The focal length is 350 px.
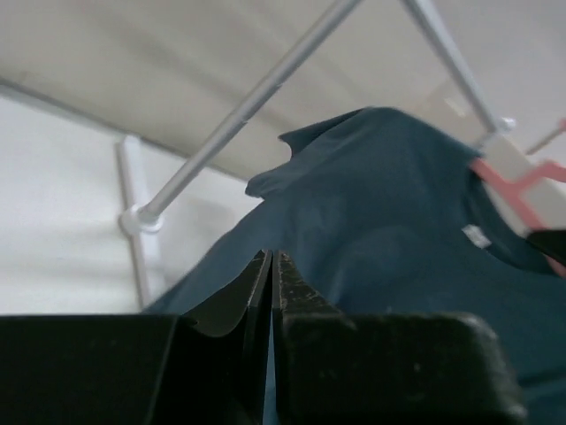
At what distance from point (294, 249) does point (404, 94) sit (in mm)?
642

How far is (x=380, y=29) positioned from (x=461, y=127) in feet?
1.141

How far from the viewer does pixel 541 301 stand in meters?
0.379

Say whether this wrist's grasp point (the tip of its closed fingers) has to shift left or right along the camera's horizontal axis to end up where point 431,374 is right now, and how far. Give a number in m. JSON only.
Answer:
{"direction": "right", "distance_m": 0.019}

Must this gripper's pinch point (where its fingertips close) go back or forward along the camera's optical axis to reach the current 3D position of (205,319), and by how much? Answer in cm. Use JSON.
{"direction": "back", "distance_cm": 7.4}

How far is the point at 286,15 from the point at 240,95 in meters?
0.176

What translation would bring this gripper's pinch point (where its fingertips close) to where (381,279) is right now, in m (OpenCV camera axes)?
(0.126, 0.061, 0.284)

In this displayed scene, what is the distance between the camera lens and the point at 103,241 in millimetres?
491

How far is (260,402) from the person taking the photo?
86 mm

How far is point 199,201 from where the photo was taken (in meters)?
0.701

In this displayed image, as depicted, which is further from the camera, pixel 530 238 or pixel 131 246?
pixel 131 246

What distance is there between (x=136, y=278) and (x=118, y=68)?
36.0 centimetres

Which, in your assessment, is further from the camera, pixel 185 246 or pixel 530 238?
pixel 185 246

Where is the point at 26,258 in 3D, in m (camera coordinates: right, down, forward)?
(-0.306, 0.049, 0.405)

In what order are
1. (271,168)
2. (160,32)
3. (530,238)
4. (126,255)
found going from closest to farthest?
(530,238)
(126,255)
(160,32)
(271,168)

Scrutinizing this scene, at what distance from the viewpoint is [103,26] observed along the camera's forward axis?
1.728ft

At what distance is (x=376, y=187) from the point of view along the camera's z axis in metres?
0.466

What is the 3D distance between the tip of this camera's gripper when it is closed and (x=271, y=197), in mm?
350

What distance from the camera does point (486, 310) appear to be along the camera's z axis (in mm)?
390

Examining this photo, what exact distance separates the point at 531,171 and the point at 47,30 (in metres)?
0.689

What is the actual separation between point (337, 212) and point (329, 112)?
45.5 cm

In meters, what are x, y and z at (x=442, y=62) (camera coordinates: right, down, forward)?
(0.221, -0.218, 0.483)

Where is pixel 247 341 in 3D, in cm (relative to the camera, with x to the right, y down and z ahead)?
(-0.7, 2.2, 6.2)

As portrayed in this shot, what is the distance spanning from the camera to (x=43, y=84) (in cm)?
56.2

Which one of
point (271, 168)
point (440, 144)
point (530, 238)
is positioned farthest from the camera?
point (271, 168)

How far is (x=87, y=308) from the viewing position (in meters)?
0.422

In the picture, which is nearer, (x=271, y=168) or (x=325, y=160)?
(x=325, y=160)
